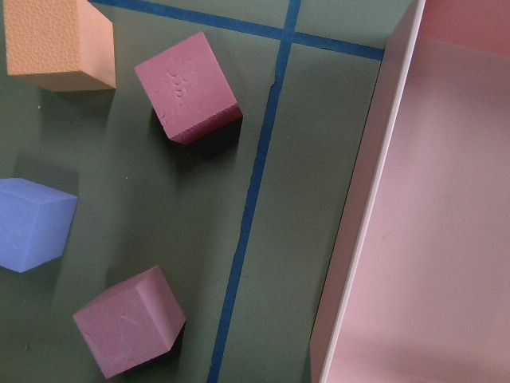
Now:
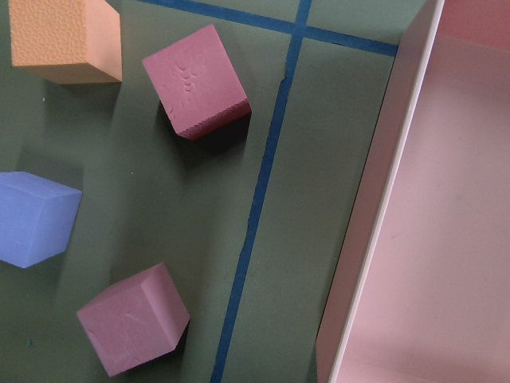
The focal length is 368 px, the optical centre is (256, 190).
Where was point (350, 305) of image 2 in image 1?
[339, 302]
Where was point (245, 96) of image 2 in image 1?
[234, 101]
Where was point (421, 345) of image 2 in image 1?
[413, 343]
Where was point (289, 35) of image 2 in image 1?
[278, 41]
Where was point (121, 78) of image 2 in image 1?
[115, 85]
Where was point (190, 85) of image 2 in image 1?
[181, 91]
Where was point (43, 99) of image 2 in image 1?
[38, 106]
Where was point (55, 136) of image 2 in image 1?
[50, 142]
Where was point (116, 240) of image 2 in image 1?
[112, 244]
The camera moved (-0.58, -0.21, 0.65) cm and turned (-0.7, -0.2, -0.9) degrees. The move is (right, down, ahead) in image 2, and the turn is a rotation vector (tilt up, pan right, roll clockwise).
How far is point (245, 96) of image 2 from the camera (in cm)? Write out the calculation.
Match in image 1: (234, 101)
Lens distortion: small
Without the rotation = (234, 101) rotated by (0.7, 0.2, 0.9) degrees = (237, 96)
Shift in x = 237 - 245 = -8 px, too small to triangulate
Depth by eye ≈ 27.5 cm
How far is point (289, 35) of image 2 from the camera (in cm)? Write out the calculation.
Match in image 1: (278, 41)
Lens distortion: small
Without the rotation = (278, 41) rotated by (0.7, 0.2, 0.9) degrees = (282, 36)
Shift in x = 282 - 289 = -7 px, too small to triangulate
Depth by eye ≈ 32.5 cm
